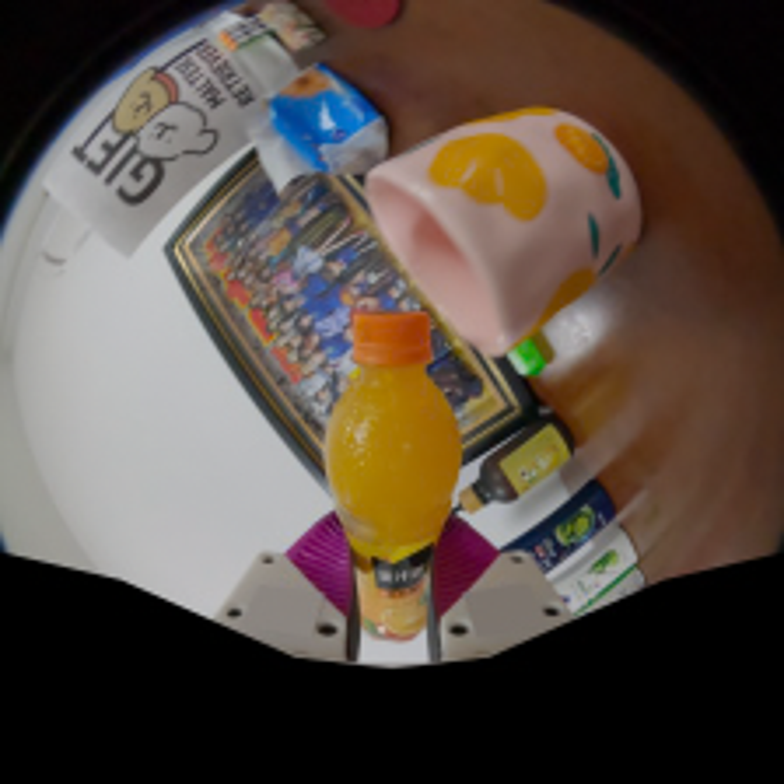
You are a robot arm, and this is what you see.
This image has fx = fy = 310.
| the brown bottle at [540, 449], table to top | 16.3 cm |
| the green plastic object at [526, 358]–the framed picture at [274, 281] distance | 36.2 cm |
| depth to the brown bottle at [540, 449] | 35.3 cm |
